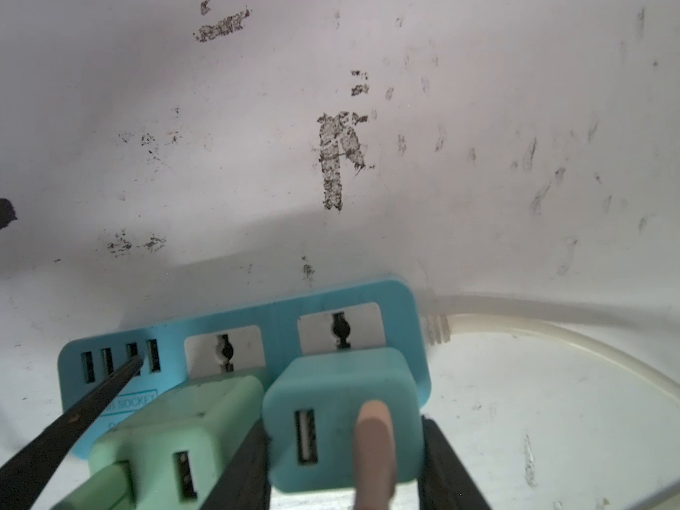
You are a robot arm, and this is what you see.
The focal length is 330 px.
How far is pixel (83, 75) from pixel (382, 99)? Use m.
0.17
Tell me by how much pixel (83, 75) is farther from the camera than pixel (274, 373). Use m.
0.05
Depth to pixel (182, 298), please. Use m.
0.17
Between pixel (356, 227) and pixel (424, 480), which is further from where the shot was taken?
pixel (356, 227)
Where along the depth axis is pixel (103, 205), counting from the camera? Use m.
0.18
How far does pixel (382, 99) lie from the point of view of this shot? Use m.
0.16
